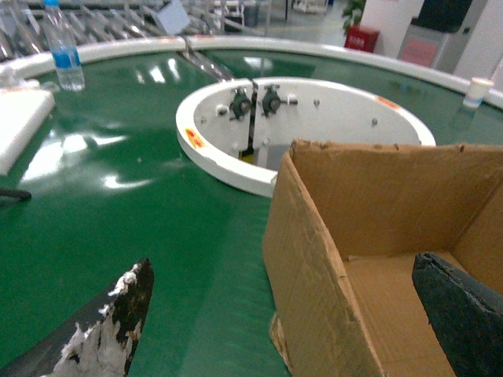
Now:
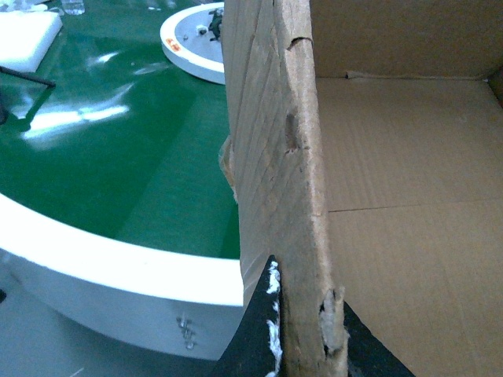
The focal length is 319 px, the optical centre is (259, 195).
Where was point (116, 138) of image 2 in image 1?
hidden
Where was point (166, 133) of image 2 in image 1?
[193, 281]
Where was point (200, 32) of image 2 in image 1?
[220, 113]
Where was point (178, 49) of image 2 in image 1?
[200, 144]
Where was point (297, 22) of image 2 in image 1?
moved
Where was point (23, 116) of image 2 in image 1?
out of view
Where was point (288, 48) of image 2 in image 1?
moved
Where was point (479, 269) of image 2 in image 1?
out of view
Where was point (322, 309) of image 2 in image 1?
on the gripper
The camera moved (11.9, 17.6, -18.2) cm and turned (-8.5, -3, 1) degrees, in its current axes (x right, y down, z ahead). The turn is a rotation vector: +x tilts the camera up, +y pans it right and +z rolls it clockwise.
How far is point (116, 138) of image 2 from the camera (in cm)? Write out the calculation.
Same point in image 1: hidden, so can't triangulate
Depth by eye ≈ 60.7 cm
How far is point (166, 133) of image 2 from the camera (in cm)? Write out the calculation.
Same point in image 1: (193, 281)
Lens distortion: small
With the camera's turn undone = (193, 281) rotated by (8.5, 3, -1) degrees = (213, 232)
Parallax in y = 232 - 133 = 99 px
Pixels from centre = 232 - 195 = 37 px
Depth = (focal length * move down - pixels from centre * move ahead) / parallax = (319 * 17.6 - 37 * (-18.2)) / 99 = (5614.4 - (-673.4)) / 99 = 6287.8 / 99 = 63.5 cm
